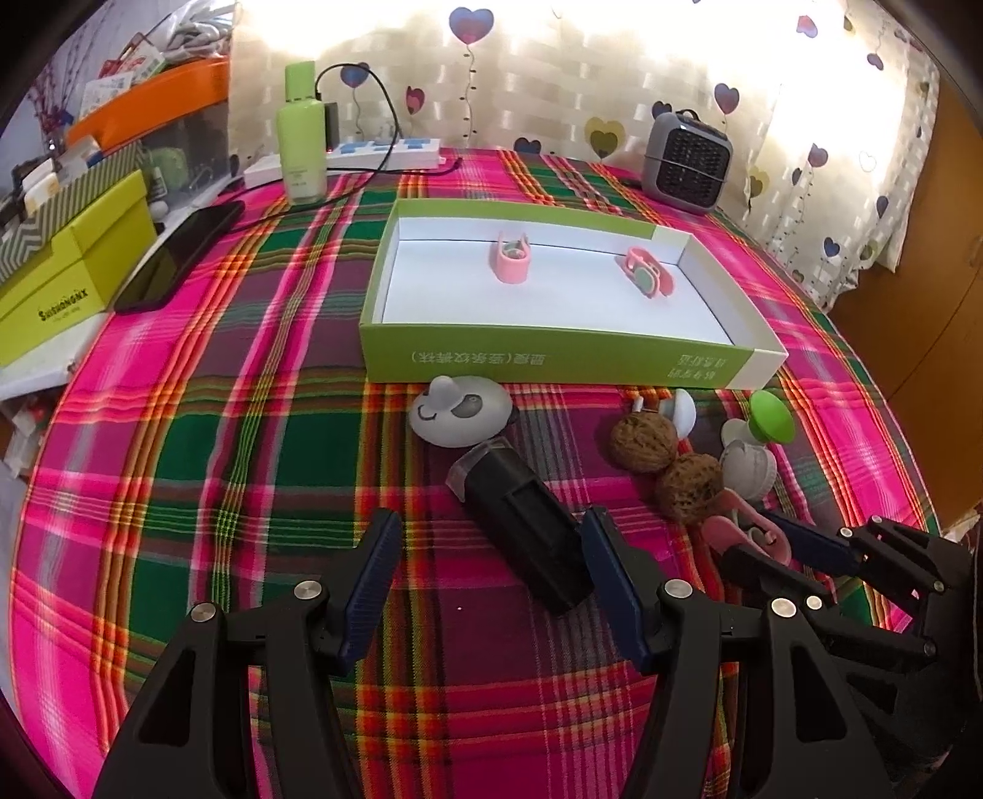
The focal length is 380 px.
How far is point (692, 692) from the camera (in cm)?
4.5
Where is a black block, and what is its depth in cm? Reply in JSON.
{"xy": [522, 528], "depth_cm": 12.2}
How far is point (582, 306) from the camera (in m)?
0.23
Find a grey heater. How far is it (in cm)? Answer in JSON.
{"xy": [689, 160], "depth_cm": 34.7}
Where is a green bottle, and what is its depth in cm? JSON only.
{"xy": [300, 153], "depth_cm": 25.8}
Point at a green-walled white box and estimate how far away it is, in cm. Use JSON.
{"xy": [554, 364], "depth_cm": 17.1}
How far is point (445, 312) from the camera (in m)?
0.21
